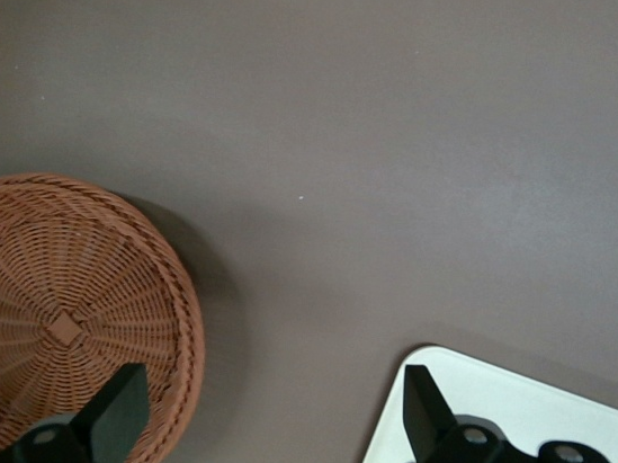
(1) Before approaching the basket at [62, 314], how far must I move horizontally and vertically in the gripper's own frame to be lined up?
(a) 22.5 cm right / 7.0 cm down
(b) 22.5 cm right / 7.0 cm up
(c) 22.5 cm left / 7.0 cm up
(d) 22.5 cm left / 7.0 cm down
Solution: (d)
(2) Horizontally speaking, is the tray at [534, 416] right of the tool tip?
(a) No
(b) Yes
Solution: (b)
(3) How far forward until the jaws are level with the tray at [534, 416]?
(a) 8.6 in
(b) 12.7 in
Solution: (a)
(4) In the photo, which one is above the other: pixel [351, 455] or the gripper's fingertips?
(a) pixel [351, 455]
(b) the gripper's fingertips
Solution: (b)
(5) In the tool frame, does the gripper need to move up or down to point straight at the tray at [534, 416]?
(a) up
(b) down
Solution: (b)
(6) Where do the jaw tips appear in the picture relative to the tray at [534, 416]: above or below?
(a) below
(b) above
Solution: (b)
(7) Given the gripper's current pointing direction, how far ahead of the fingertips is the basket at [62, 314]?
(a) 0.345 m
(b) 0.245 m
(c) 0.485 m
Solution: (b)
